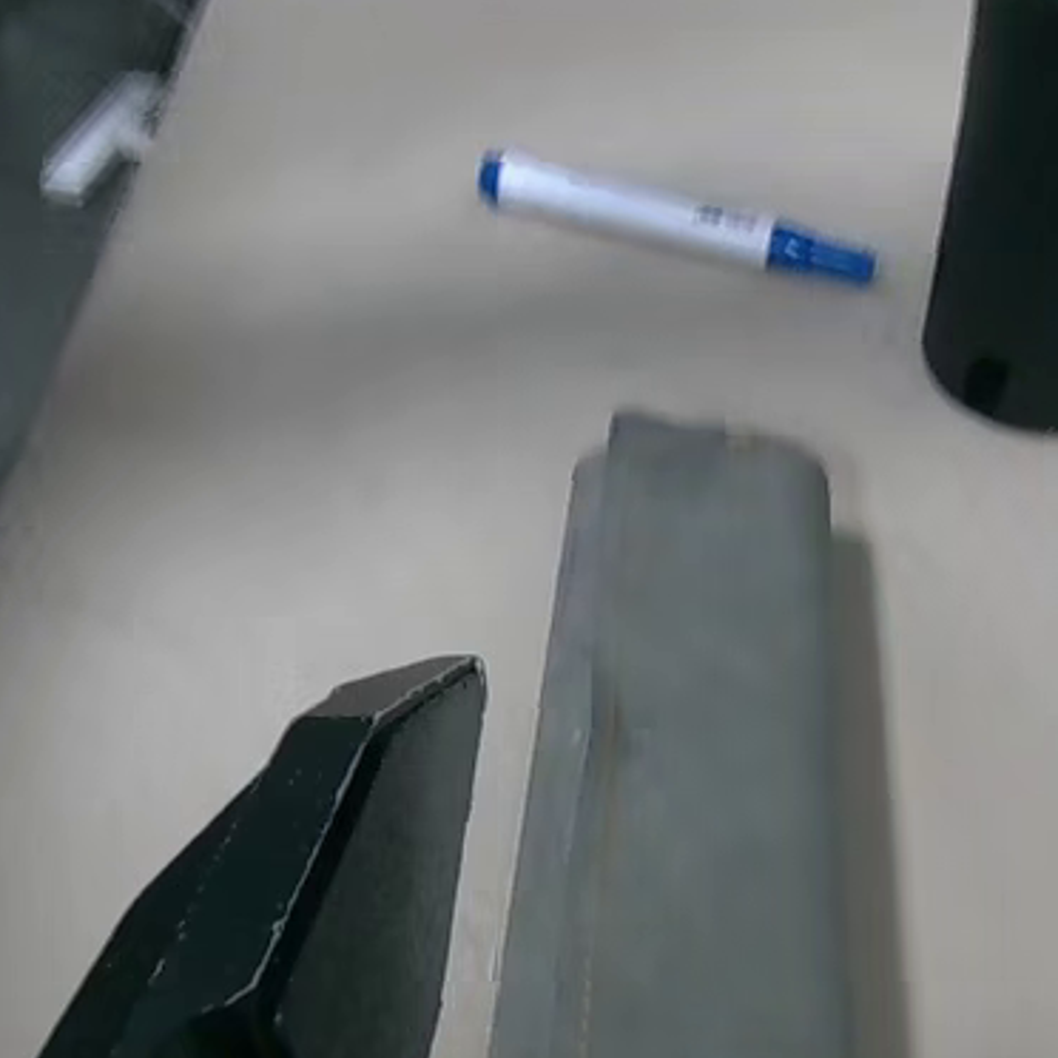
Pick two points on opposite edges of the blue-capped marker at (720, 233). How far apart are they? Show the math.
Actual size ~ 12.5 cm
Opposite edges: (478, 173), (873, 272)
Size in the image = sqrt((873 - 478)**2 + (272 - 173)**2) = 407 px
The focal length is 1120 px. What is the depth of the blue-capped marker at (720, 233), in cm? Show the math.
Distance = focal length * actual size / size in the image = 1120 * 12.5 / 407 = 34.4 cm
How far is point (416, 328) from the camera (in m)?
0.310
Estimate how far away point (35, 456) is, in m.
0.281
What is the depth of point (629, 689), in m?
0.204
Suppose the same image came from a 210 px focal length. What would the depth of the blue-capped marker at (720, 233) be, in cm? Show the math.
Distance = focal length * actual size / size in the image = 210 * 12.5 / 407 = 6.4 cm
